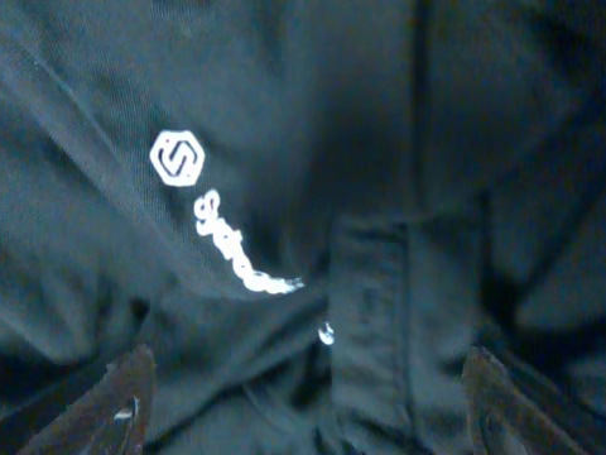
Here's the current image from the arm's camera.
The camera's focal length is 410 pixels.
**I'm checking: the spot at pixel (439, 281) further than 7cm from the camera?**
Yes

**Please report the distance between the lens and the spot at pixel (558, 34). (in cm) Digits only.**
15.3

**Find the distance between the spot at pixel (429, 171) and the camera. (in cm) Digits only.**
16.2

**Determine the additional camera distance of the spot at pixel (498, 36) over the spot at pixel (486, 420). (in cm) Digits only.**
6.8

